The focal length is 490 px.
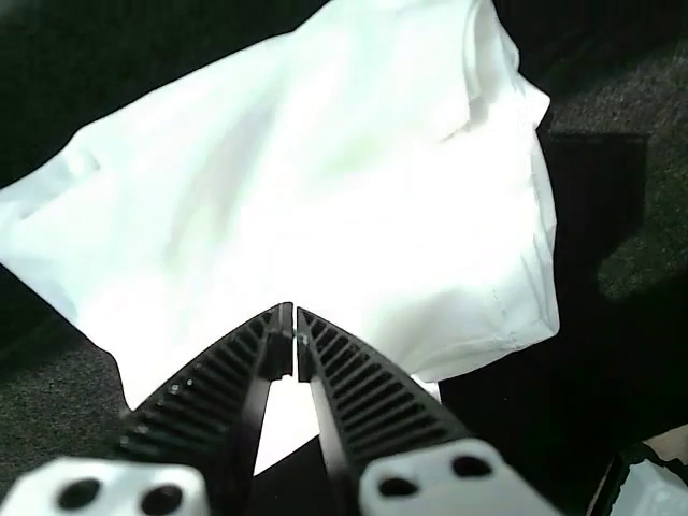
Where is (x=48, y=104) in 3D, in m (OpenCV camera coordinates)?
(-0.092, -0.047, 0.159)

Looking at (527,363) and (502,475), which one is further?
(527,363)

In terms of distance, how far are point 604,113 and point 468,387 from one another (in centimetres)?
11.3

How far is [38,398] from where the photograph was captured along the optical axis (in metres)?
0.202

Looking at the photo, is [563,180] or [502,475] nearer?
[502,475]

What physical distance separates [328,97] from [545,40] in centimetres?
6.9

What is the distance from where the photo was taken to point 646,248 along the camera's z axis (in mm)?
178

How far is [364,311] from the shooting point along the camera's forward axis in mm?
169

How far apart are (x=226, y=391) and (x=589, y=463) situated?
0.192 m

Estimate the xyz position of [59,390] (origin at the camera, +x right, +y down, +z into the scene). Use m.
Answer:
(-0.111, 0.057, 0.200)

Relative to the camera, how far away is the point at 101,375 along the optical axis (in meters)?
0.198

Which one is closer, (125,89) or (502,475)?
(502,475)

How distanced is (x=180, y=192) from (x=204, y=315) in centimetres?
4.4

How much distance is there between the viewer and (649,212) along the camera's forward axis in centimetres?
17.3

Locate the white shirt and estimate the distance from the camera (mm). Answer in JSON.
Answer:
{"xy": [324, 183], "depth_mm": 160}

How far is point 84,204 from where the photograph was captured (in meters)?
0.161

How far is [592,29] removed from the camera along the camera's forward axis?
5.91 inches

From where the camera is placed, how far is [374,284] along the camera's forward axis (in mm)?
168
